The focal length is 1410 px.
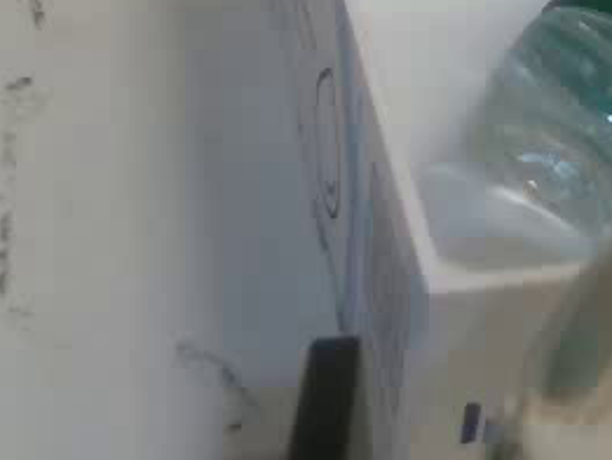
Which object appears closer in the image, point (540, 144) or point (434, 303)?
point (434, 303)

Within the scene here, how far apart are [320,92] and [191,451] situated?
0.306 ft

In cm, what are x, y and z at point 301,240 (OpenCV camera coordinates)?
(-0.1, 0.3, 36.4)

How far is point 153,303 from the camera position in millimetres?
348

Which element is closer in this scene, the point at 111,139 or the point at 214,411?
the point at 214,411

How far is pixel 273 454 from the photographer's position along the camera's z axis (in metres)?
0.319

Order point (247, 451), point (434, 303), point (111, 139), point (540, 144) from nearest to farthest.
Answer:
point (434, 303), point (247, 451), point (540, 144), point (111, 139)

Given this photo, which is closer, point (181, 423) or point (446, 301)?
point (446, 301)

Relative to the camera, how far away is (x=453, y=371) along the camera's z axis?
10.12 inches

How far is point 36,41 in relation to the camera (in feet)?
1.366

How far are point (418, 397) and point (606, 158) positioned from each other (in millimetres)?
104

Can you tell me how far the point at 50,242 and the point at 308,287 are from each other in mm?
65

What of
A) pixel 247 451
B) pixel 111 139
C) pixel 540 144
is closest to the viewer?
pixel 247 451

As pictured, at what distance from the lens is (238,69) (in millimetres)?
412

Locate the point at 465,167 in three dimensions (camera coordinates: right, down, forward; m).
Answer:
(0.043, -0.017, 0.381)

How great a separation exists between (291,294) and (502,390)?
0.319 ft

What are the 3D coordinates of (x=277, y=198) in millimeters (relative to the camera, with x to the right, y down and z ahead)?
(-7, -8, 375)

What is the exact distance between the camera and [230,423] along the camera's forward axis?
1.064 feet

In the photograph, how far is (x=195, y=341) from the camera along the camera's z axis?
0.340m

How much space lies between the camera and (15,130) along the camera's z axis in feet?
1.275

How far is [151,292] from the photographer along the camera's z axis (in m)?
0.350

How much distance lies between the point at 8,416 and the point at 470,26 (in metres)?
0.186
